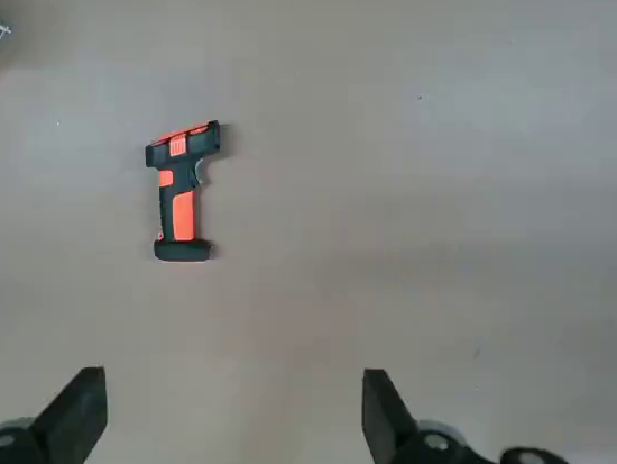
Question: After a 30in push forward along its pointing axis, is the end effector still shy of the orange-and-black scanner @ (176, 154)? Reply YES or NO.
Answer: NO

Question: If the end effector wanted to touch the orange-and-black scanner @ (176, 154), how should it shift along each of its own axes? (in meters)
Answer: Left 0.106m, up 0.101m, forward 0.416m

